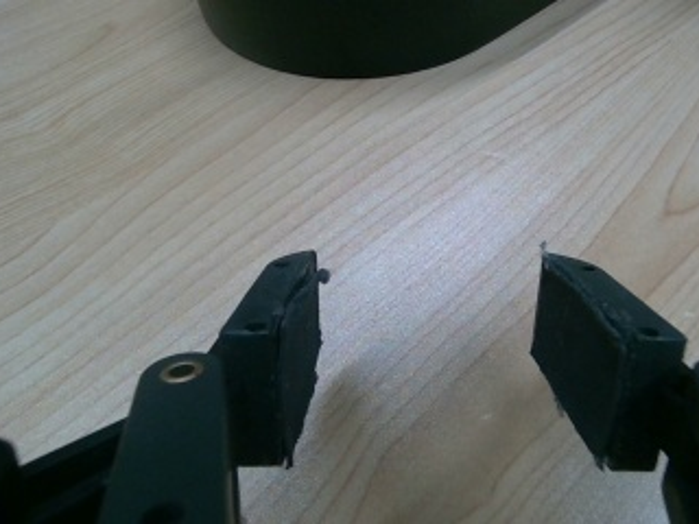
Distance of the spot at pixel [667, 446] from the lens? Give it in centimeters. -> 6.6 centimetres
the depth at the spot at pixel [413, 439]? Give it in centimeters. -> 10.8 centimetres
Is it more than 7.8 centimetres from the camera to the spot at pixel [60, 343]? -> Yes
In this picture, how far from the camera is the spot at pixel [243, 136]? Give it in centimeters. -> 16.8 centimetres
